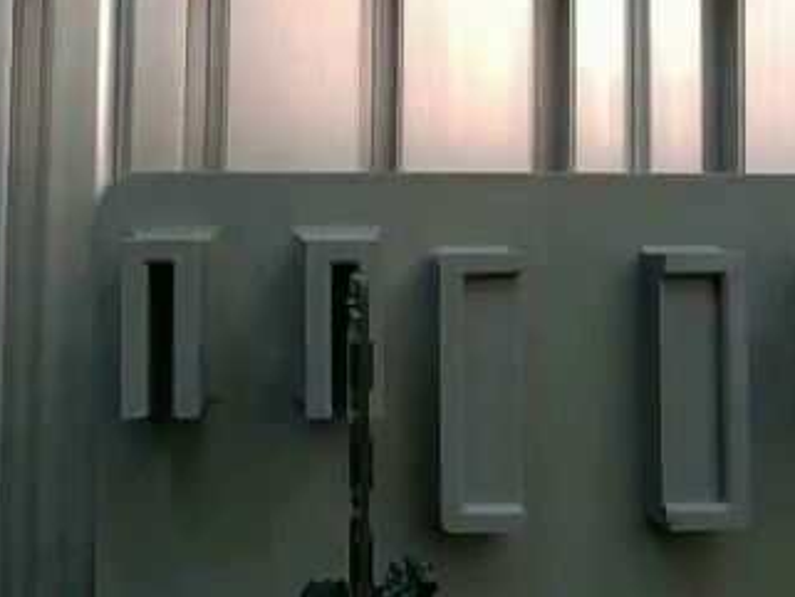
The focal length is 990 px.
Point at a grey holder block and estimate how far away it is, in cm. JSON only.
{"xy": [694, 286], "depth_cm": 21.0}
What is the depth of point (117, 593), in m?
0.214
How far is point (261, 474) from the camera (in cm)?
21.5
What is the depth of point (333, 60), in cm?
22.4
